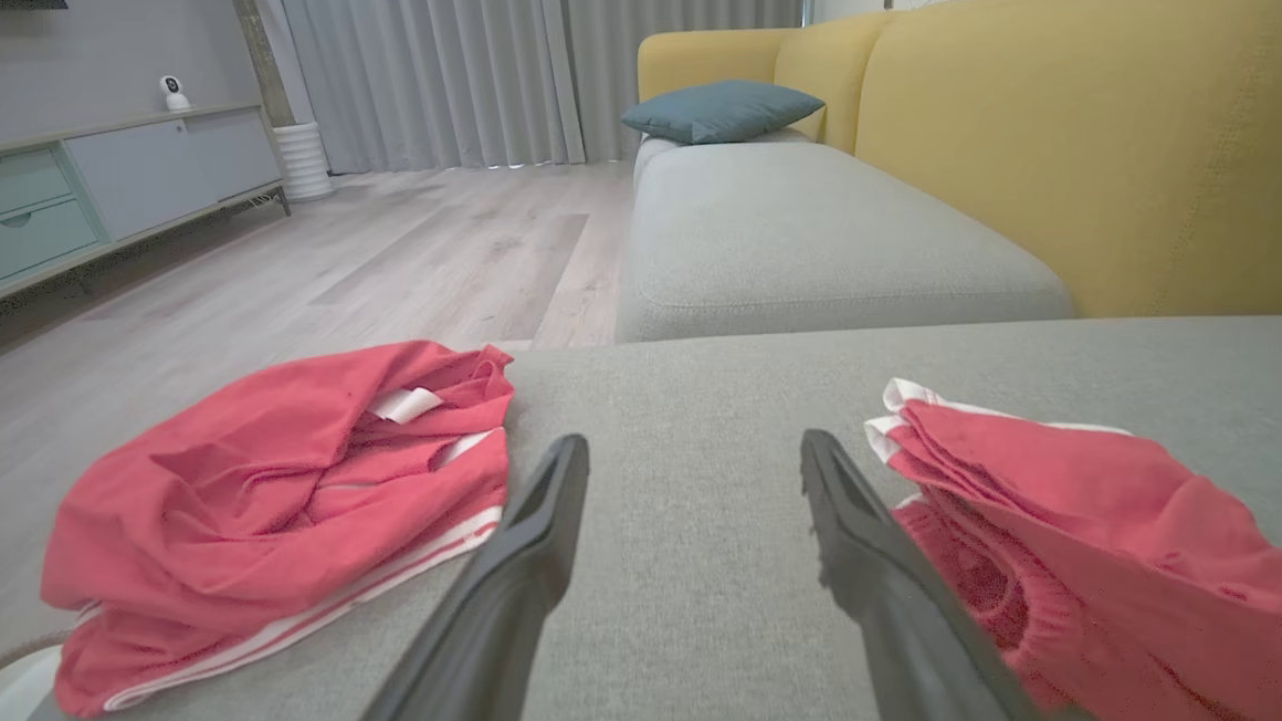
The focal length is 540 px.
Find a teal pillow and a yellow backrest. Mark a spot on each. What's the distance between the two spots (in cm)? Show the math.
Teal pillow: pixel (728, 111), depth ≈ 157.0 cm
Yellow backrest: pixel (1146, 119), depth ≈ 57.6 cm
Offset across the image ≈ 67.1 cm
Depth offset = 157.0 - 57.6 = 99.4 cm
Distance = sqrt(offset across the image^2 + depth offset^2) = sqrt(67.1^2 + 99.4^2) = 119.9 cm
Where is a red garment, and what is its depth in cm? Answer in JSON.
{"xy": [281, 501], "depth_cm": 27.2}
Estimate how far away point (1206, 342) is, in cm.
41.2
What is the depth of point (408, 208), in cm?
257.6
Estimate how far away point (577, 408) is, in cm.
36.6
